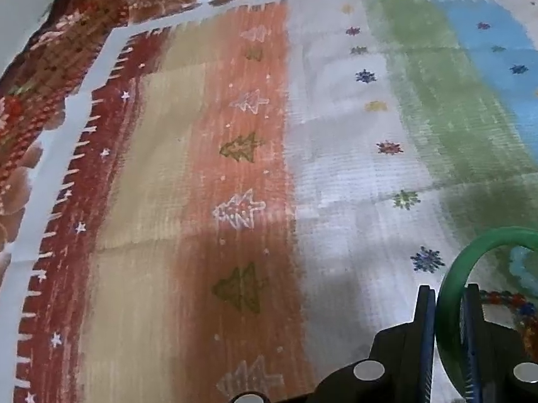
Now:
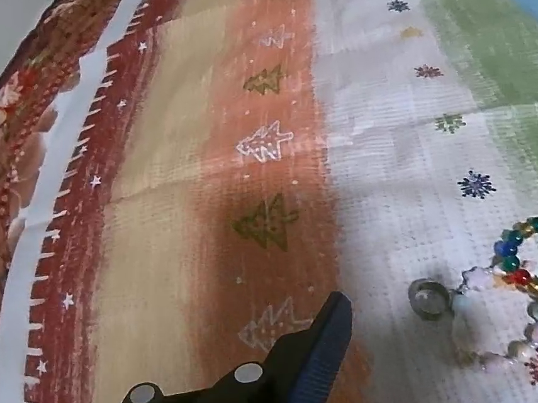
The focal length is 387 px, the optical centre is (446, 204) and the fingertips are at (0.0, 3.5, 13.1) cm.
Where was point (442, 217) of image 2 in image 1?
[395, 290]
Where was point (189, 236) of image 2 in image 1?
[170, 293]
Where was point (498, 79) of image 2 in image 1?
[454, 156]
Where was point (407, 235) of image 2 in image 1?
[365, 305]
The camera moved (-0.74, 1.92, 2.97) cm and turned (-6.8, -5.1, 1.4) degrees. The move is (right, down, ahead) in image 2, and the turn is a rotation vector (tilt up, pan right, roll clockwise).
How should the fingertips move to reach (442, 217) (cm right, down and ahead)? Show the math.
Same point in image 1: (395, 290)
Lens distortion: too large to triangulate
Depth ≈ 22.9 cm
Right of the camera = (x − centre x) × depth ÷ focal length = (442 − 446) × 22.9 ÷ 387 = -0.2 cm
Down from the camera = (y − centre y) × depth ÷ focal length = (217 − 204) × 22.9 ÷ 387 = 0.8 cm
From the fingertips = (right, down, depth) − fingertips = (-0.2, 0.8, 22.9) − (0.0, 3.5, 13.1) = (-0.2, -2.7, 9.8) cm
Is that point where the fingertips would close? no
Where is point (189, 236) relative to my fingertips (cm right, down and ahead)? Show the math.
Same point in image 1: (170, 293)
Lens distortion: too large to triangulate
Depth ≈ 20.6 cm
Right of the camera ≈ -16.3 cm
Down from the camera ≈ 2.0 cm
From the fingertips = (right, down, depth) − fingertips = (-16.3, 2.0, 20.6) − (0.0, 3.5, 13.1) = (-16.3, -1.5, 7.5) cm
Is that point where the fingertips would close? no
